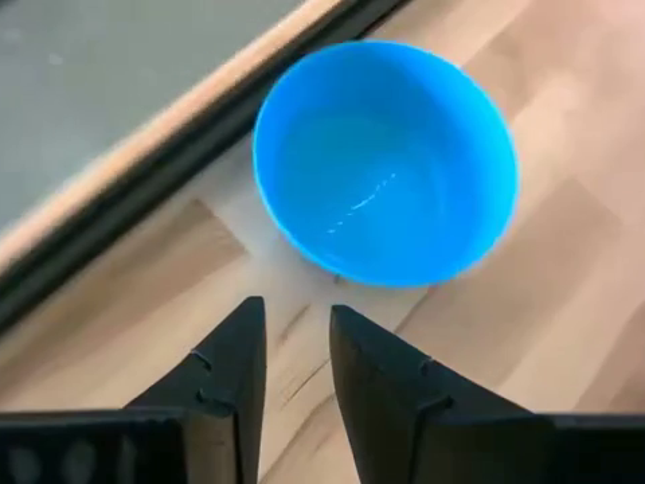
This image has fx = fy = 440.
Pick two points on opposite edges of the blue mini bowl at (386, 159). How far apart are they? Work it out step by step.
Physical size ≈ 11.5 cm
Edges: (254, 163), (515, 163)
Size in pixels = 515 - 254 = 261 px
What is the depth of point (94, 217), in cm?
21.1
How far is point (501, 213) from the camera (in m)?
0.184
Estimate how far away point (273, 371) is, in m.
0.209
